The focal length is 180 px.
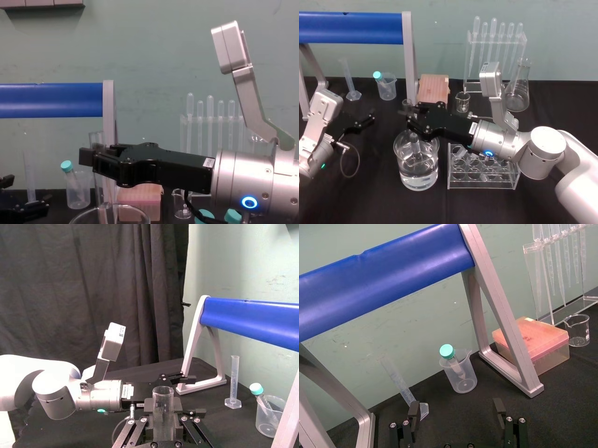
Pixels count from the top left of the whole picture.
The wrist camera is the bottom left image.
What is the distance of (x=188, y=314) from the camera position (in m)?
1.317

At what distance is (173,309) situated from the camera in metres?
0.869

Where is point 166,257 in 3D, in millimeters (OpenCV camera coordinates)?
(68, -363, 818)

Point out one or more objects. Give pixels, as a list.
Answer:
- test tube (162, 403)

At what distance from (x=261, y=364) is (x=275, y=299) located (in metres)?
0.288

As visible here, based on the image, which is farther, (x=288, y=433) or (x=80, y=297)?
(x=80, y=297)

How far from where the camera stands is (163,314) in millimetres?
863

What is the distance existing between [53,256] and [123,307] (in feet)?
1.530

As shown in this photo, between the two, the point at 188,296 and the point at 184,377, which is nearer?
the point at 184,377

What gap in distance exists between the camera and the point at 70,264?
1023 mm

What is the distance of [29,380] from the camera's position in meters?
0.331

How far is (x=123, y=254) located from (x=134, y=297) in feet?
0.838

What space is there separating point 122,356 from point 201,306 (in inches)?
31.15

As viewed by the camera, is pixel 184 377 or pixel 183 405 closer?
pixel 184 377

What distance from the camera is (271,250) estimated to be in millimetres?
683

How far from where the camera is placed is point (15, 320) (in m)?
1.051

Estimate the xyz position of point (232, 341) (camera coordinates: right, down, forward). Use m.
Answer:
(0.424, 0.015, 0.958)

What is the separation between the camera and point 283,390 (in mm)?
719
